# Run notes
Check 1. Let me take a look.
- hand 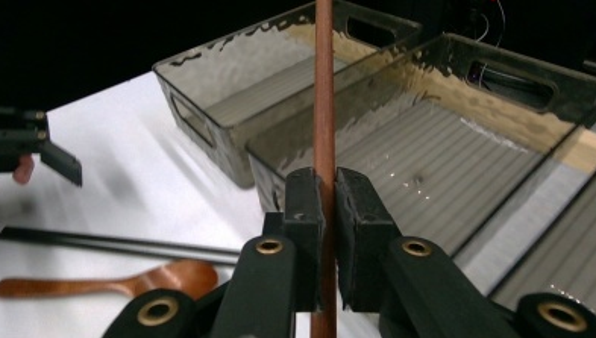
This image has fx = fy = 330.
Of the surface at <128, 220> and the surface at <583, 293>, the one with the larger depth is the surface at <128, 220>.
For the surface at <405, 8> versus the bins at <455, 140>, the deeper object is the surface at <405, 8>.
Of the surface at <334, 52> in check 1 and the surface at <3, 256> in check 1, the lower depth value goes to the surface at <3, 256> in check 1.
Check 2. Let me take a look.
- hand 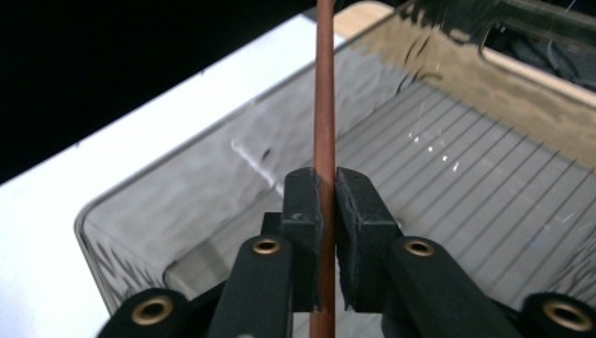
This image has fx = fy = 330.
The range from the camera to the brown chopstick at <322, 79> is 5.2 inches.
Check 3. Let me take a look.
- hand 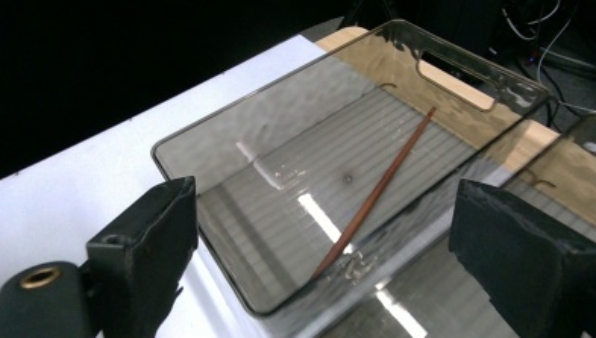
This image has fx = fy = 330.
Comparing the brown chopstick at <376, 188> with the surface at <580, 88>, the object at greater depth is the surface at <580, 88>.
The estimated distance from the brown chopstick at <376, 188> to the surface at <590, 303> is 8.7 inches.
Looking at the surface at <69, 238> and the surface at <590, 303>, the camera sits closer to the surface at <590, 303>.
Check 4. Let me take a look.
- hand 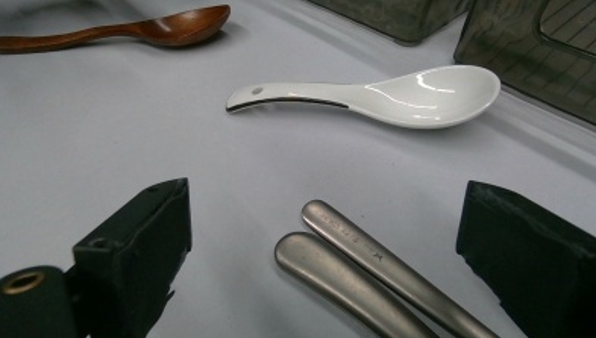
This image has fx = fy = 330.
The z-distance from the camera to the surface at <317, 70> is 8.0 inches.
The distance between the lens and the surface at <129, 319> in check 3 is 2.4 inches.
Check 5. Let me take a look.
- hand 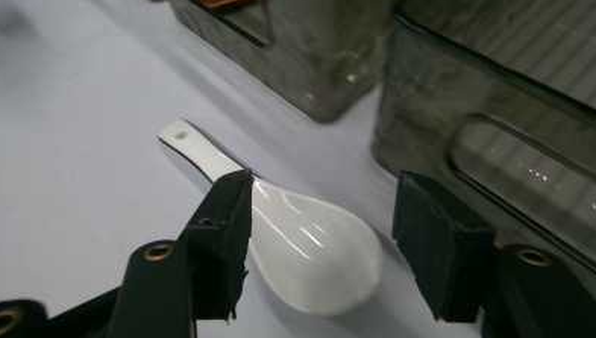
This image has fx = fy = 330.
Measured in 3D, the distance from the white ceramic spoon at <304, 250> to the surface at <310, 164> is 2.1 inches.
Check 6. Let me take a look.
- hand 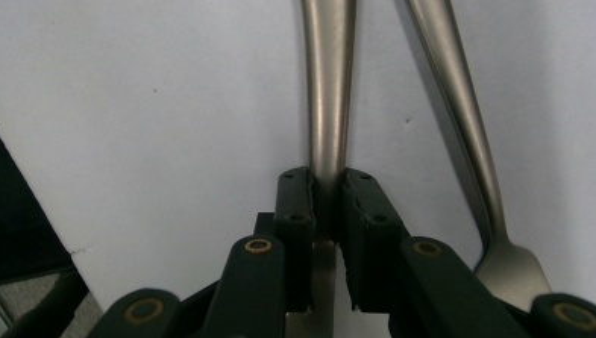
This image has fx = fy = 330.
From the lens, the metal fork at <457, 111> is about 3.9 inches away.
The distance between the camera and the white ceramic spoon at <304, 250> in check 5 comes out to 4.8 inches.
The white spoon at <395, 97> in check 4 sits 6.5 inches from the camera.
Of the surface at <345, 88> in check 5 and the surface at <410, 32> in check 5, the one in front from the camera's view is the surface at <410, 32> in check 5.
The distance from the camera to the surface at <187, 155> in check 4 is 6.5 inches.
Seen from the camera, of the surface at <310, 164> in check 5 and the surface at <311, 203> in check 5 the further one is the surface at <310, 164> in check 5.
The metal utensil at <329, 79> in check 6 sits 3.2 inches from the camera.
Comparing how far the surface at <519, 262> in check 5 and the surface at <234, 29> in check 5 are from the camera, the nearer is the surface at <519, 262> in check 5.
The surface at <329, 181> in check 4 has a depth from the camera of 5.9 inches.
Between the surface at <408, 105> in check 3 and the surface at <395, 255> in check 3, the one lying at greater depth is the surface at <408, 105> in check 3.
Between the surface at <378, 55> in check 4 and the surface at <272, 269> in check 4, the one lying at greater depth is the surface at <378, 55> in check 4.
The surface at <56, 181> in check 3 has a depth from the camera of 12.9 inches.
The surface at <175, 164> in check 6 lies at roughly 4.1 inches from the camera.
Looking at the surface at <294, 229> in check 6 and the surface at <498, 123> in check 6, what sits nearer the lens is the surface at <294, 229> in check 6.
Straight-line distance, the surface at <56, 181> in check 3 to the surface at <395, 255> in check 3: 13.2 inches.
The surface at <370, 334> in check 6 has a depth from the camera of 4.7 inches.
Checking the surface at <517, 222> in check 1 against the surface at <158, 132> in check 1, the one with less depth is the surface at <517, 222> in check 1.
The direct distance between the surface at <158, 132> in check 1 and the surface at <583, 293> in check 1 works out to 16.3 inches.
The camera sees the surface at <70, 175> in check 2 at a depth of 10.0 inches.
